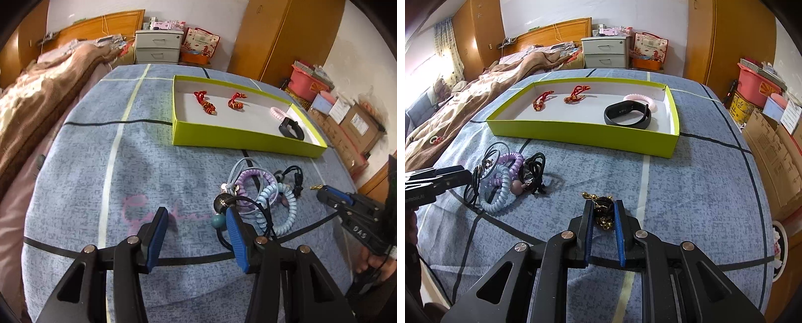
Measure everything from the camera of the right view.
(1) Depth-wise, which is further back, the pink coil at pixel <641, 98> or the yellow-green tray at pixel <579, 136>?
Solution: the pink coil
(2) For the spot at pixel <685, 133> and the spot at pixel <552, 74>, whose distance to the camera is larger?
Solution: the spot at pixel <552, 74>
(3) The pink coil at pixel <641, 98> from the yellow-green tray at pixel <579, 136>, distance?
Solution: 14.4 cm
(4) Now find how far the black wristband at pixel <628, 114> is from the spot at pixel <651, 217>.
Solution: 14.9 cm
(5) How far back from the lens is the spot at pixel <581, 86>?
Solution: 24.9 cm
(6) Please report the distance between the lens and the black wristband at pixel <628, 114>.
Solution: 21.0 cm
